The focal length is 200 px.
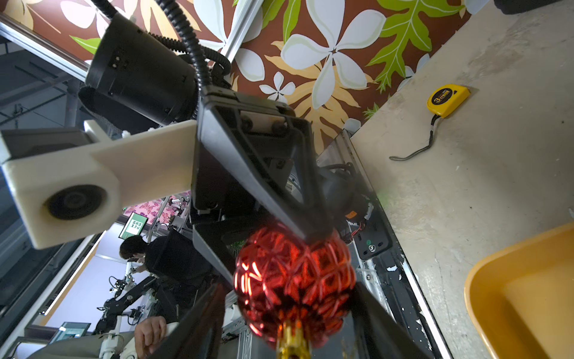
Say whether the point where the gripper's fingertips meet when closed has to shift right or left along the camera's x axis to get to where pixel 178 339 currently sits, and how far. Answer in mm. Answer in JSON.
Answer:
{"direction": "left", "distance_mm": 33}

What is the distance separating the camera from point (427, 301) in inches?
11.91

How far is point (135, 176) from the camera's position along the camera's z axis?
109mm

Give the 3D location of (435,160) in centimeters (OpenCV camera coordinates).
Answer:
(28.5, -3.3, 38.2)

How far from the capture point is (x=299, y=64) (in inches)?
21.46

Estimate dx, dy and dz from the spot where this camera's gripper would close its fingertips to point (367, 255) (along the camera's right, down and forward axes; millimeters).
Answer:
(164, 92, 309)

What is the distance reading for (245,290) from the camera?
8.0 centimetres

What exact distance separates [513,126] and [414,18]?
0.35 metres

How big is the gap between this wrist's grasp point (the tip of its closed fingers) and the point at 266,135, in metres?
0.08

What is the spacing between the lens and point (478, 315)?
0.698 feet

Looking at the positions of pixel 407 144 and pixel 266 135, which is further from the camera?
pixel 407 144

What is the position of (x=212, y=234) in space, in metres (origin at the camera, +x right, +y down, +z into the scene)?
(-0.050, 0.036, 0.139)

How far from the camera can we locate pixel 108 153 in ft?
0.31

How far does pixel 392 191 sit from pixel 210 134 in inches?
16.65

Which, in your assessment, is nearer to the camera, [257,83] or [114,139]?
[114,139]

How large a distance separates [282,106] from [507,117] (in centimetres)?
39.7

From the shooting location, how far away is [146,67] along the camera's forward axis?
5.85 inches

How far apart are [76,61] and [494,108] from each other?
91.0 cm

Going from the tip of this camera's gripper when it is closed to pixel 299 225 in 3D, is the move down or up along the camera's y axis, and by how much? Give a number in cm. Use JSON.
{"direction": "up", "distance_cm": 3.4}

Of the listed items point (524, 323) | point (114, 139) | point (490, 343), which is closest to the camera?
point (114, 139)

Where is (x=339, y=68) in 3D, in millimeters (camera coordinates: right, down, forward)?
(149, -284, 559)

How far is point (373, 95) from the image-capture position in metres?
0.61

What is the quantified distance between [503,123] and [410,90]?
0.23m

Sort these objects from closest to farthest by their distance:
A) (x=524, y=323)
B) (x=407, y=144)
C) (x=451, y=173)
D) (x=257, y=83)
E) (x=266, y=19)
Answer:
1. (x=524, y=323)
2. (x=451, y=173)
3. (x=407, y=144)
4. (x=266, y=19)
5. (x=257, y=83)

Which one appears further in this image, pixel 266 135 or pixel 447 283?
pixel 447 283

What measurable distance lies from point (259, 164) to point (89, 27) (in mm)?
669

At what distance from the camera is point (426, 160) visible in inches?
15.62
